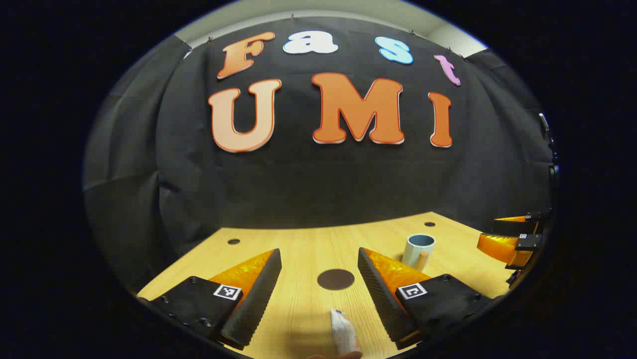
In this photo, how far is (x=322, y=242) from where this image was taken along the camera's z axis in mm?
542

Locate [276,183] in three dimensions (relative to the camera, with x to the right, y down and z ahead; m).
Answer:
(-0.170, 0.001, 0.615)

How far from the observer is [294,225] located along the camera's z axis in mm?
662

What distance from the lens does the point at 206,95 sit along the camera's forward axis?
50.6 centimetres

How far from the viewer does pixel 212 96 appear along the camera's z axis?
50.5 centimetres

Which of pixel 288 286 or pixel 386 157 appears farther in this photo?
pixel 386 157

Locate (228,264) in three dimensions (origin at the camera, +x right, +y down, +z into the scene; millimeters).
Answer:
(-279, 280, 371)

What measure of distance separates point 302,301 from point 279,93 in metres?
0.75

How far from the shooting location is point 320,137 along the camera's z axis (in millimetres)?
575

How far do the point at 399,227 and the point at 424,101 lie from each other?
676 mm

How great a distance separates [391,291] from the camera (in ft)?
0.21

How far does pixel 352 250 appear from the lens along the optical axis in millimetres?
467

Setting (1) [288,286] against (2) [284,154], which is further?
(2) [284,154]

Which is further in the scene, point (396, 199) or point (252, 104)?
point (396, 199)

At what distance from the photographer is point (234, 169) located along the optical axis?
0.59 metres

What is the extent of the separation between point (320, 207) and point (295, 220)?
12.6cm

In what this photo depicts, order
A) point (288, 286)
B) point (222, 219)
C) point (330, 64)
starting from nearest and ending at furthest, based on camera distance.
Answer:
point (288, 286), point (330, 64), point (222, 219)

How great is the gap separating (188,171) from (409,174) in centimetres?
100.5

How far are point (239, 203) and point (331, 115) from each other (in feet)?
1.83

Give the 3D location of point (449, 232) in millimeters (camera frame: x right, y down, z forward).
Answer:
(515, 221, 446)

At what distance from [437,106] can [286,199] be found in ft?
2.93

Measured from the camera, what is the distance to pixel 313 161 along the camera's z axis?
1.980 ft

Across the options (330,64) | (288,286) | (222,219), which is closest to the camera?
(288,286)
